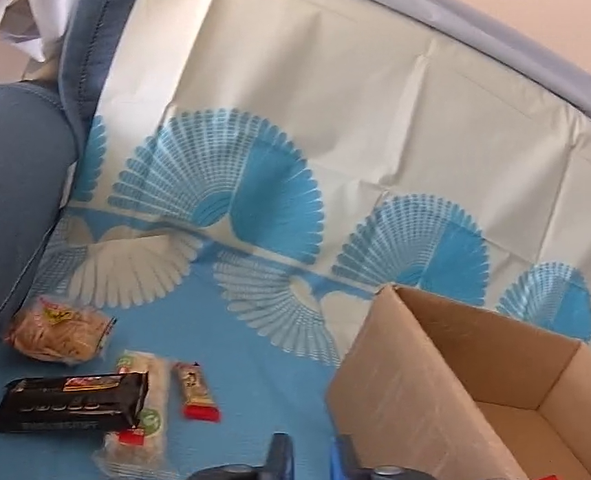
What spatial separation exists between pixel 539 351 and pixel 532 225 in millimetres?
335

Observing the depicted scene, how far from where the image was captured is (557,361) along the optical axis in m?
0.516

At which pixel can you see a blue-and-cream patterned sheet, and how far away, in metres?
(261,400), 0.430 metres

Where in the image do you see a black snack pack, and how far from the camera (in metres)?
[72,404], 0.294 metres

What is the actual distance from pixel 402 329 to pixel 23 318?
0.293 m

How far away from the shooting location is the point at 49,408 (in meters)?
0.291

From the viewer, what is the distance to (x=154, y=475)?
0.970 feet

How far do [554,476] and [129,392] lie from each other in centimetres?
39.9

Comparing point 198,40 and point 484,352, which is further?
point 198,40

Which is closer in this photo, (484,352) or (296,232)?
(484,352)

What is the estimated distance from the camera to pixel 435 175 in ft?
2.335

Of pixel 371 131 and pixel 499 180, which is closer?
pixel 371 131

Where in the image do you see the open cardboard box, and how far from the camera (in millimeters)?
(420, 400), 329 millimeters

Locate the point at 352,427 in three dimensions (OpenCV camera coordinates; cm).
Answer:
(4.7, 15.5, 40.3)

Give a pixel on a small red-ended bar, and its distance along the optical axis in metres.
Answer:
(196, 391), 0.390 metres

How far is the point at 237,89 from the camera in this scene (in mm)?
607

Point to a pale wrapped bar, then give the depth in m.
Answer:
(141, 448), 0.292 m

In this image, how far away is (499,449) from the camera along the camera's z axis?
245 mm

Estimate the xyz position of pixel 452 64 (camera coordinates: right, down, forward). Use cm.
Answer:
(22.9, -27.0, 71.2)

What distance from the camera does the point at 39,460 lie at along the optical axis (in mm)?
277

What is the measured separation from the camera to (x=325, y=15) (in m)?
0.652

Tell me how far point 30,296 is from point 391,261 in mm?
457
